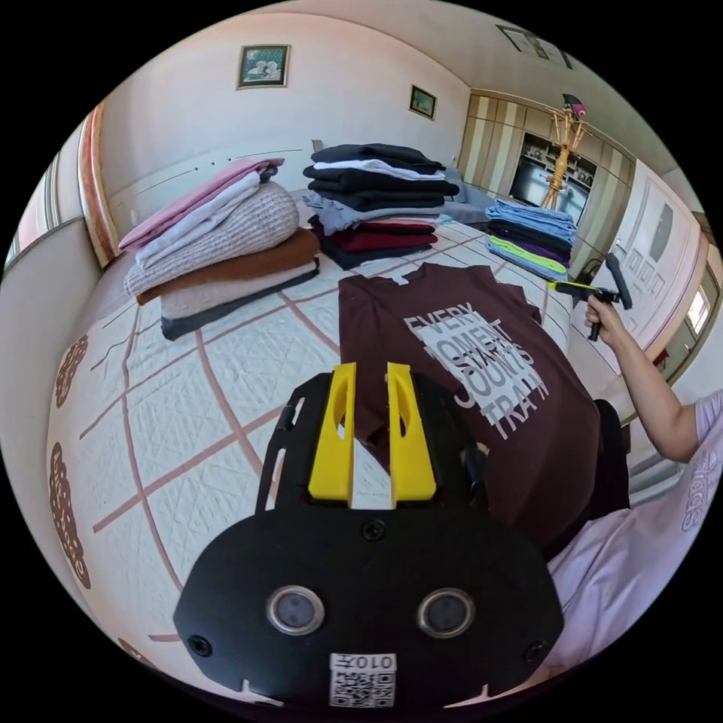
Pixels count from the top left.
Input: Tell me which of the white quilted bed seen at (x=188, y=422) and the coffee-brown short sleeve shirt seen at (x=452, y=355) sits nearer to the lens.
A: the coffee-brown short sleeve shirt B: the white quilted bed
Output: B
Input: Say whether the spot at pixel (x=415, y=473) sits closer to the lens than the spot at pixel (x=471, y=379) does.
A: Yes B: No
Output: A
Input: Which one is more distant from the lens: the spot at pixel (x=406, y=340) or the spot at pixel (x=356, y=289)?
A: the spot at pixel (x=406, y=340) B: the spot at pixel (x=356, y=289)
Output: B
